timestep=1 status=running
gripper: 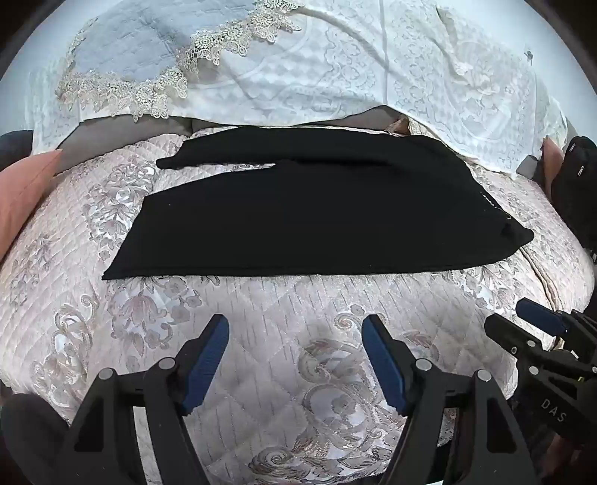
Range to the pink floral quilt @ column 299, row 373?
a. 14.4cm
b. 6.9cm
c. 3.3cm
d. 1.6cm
a
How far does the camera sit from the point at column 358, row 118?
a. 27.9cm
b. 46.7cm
b
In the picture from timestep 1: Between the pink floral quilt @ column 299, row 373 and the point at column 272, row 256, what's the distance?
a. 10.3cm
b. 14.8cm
a
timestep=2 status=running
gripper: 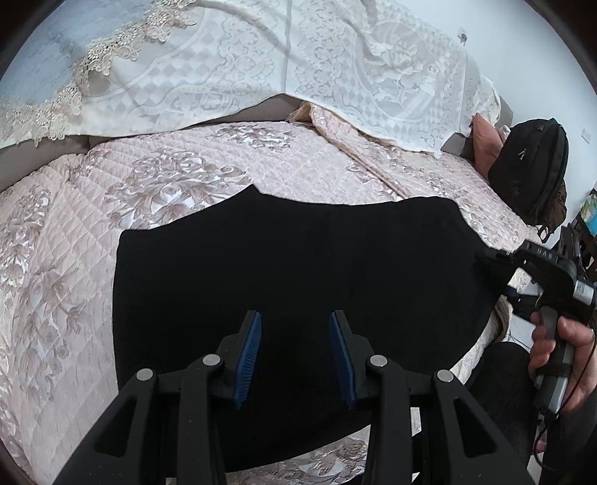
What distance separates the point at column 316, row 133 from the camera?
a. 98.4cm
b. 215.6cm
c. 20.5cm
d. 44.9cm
d
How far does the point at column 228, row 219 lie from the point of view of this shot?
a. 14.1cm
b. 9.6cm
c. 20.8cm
c
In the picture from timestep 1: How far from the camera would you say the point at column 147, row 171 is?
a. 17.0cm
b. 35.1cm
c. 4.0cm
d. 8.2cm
b
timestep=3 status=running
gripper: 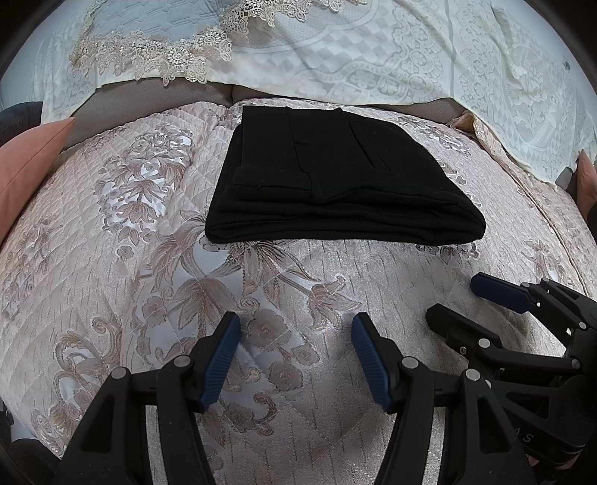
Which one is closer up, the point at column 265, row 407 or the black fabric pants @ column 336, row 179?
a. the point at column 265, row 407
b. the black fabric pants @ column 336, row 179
a
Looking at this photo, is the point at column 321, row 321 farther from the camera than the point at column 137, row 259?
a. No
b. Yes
a
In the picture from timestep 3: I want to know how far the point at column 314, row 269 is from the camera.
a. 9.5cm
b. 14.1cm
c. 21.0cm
b
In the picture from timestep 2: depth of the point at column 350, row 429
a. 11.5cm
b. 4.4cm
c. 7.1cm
a
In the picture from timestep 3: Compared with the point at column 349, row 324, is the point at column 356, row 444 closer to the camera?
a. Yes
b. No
a
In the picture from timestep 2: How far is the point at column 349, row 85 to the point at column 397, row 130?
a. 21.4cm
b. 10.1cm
a
